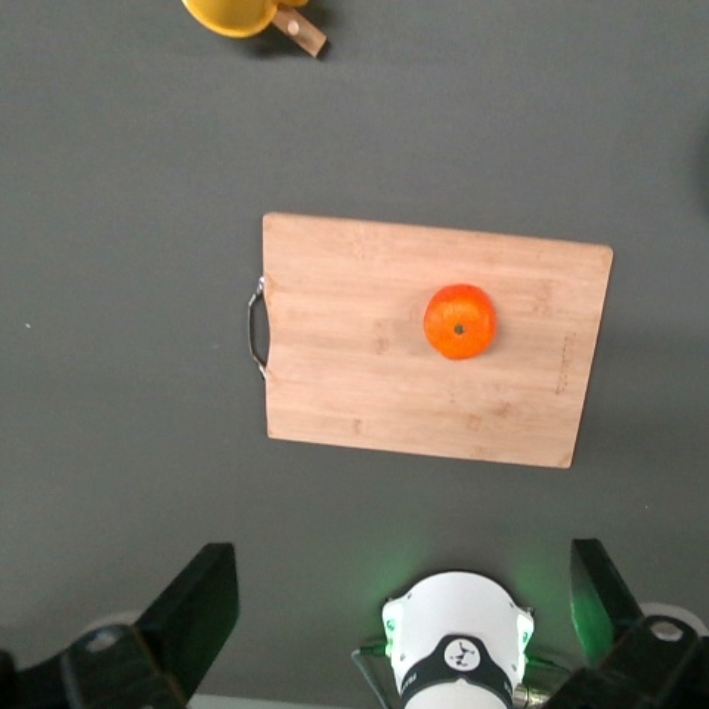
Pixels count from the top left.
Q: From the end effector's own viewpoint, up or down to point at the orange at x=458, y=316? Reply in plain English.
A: In image space, the end effector points at the orange at x=458, y=316 after moving up.
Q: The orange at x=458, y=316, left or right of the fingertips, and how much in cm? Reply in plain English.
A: I need to move sideways to line up with the orange at x=458, y=316, and the move is 2.5 centimeters to the right.
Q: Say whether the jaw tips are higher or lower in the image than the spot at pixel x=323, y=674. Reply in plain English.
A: In the image, the jaw tips appear higher than the spot at pixel x=323, y=674.
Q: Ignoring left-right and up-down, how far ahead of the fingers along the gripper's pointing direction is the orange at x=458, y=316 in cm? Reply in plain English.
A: In the pointing direction, the distance still to close between the jaws and the orange at x=458, y=316 is 34.5 centimeters.
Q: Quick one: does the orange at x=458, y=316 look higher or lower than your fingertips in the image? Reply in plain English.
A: The orange at x=458, y=316 is higher in the image.
